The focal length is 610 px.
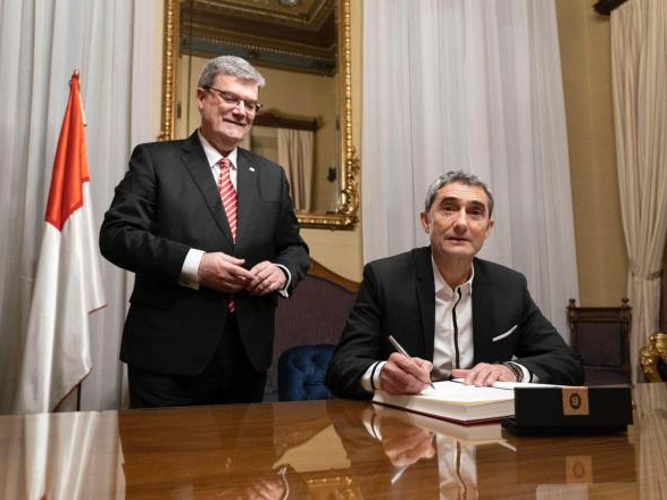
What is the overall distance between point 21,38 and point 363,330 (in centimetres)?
270

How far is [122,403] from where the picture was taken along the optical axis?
10.7 feet

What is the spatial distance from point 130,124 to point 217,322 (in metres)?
2.06

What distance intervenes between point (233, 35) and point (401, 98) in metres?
1.24

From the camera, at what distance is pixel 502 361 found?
190 cm

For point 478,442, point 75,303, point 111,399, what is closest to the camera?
point 478,442

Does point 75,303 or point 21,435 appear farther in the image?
point 75,303

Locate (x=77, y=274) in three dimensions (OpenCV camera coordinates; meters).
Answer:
(-1.17, 0.11, 2.74)

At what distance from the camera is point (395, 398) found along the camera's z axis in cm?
140

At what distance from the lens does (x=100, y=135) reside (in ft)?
11.1

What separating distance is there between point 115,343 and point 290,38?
2294mm

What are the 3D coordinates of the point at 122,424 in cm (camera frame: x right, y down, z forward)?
(-40, 33, 113)

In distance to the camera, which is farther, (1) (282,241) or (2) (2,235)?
(2) (2,235)

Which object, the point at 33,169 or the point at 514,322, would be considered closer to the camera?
the point at 514,322

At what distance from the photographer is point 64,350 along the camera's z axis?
2681 mm

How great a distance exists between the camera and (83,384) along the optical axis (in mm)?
3149

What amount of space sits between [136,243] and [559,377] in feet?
4.29

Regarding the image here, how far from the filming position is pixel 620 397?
1.07m

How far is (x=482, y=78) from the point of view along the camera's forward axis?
4.56m

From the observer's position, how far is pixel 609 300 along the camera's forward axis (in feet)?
16.2

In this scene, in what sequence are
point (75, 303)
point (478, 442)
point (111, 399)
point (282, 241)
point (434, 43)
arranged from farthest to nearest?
point (434, 43), point (111, 399), point (75, 303), point (282, 241), point (478, 442)

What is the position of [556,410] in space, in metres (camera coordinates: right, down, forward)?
(0.38, 0.28, 1.05)

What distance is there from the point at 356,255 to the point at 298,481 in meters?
3.38
